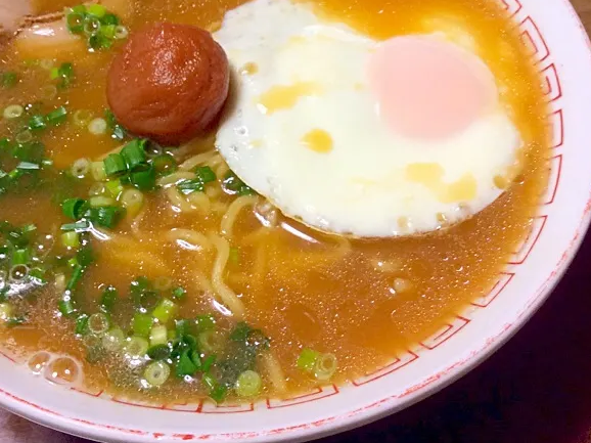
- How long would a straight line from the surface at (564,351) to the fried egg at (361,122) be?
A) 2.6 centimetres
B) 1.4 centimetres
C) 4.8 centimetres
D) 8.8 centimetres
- D
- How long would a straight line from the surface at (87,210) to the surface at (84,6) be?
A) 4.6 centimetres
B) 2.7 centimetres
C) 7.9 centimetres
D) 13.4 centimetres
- C
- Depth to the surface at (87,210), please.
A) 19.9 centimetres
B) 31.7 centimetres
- B
